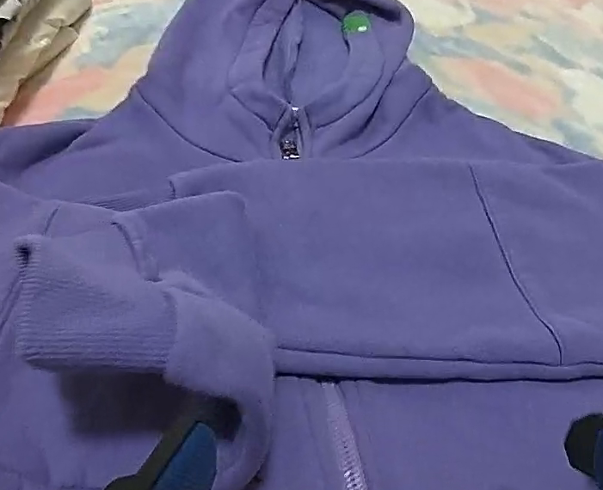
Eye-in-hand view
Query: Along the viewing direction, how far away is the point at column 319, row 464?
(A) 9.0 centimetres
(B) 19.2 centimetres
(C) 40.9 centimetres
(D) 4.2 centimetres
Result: B
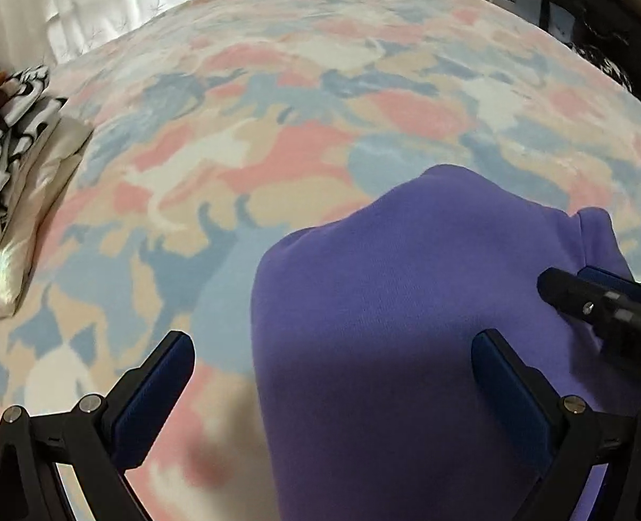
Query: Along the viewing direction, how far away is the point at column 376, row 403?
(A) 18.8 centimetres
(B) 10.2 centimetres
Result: B
